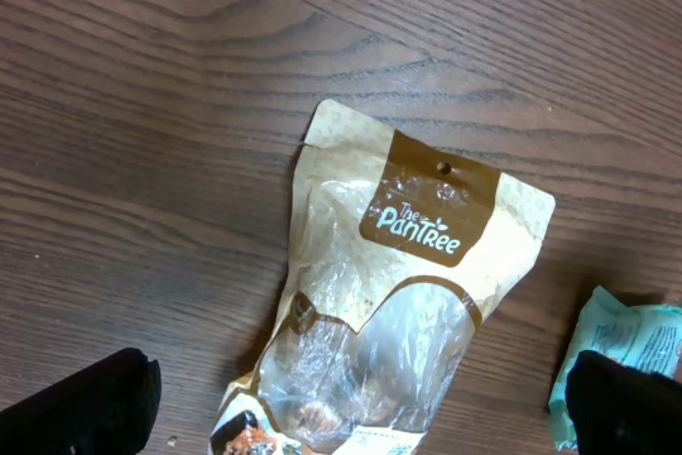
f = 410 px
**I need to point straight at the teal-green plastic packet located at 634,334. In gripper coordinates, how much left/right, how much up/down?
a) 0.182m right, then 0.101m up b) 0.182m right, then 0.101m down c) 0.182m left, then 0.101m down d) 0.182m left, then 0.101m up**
b

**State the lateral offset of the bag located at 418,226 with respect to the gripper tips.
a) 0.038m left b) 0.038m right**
b

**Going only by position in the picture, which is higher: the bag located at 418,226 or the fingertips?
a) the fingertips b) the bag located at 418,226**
b

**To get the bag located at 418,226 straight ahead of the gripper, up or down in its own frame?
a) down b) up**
a

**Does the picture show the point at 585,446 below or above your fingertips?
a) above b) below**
b

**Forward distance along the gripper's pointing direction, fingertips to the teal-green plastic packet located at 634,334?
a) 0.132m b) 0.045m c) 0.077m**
a

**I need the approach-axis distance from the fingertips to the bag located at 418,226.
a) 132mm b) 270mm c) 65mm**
a

